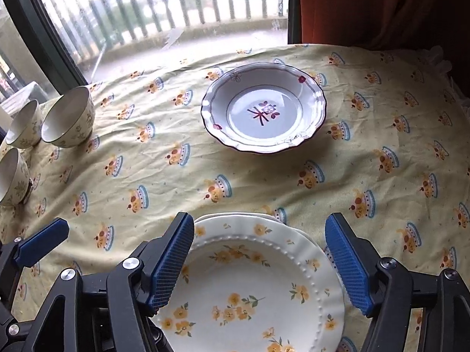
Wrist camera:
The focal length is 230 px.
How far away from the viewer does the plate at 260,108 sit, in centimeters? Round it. Somewhere near 36 cm.
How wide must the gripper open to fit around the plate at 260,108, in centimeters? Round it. Best guess: 18 cm.
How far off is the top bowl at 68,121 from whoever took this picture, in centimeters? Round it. About 34 cm.
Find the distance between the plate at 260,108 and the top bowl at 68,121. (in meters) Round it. 0.38 m or so.
